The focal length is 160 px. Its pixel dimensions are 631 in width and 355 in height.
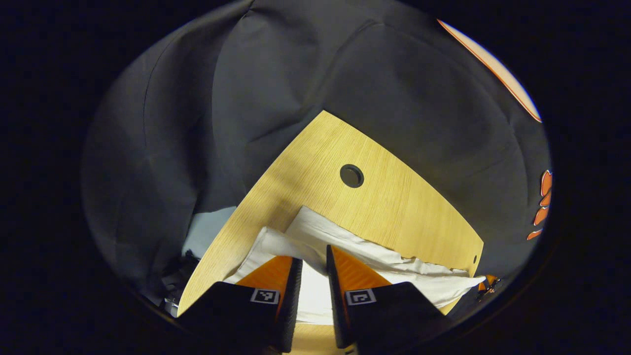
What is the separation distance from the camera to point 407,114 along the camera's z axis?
0.262m

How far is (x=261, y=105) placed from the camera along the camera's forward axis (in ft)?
0.838

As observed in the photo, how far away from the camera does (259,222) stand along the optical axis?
0.709 ft

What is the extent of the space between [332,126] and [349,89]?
10.6cm

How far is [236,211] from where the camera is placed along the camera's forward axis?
0.698ft

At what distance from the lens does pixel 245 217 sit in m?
0.213

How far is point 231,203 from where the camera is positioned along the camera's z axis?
70.4 centimetres

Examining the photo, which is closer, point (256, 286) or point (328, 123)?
point (256, 286)

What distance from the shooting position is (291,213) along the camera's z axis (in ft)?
0.779

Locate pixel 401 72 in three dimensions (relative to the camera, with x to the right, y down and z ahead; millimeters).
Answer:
(157, -221, 191)

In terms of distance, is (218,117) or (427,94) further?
(218,117)

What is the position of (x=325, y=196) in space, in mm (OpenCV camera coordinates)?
(18, 34, 267)

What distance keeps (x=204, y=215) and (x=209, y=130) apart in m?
0.692

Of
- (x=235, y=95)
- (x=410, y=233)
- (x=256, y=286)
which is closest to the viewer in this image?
(x=256, y=286)

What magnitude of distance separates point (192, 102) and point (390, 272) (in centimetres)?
55.0

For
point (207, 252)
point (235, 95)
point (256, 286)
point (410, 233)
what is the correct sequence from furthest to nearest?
point (410, 233), point (235, 95), point (207, 252), point (256, 286)

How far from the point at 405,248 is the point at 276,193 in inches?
11.53

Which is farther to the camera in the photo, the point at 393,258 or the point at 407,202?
the point at 407,202

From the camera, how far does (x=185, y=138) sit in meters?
0.280

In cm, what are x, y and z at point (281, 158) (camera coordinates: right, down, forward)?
(-6.0, -4.3, 27.5)

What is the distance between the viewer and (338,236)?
0.769 feet

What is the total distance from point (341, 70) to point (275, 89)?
137 millimetres

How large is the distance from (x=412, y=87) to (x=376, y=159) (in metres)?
0.203
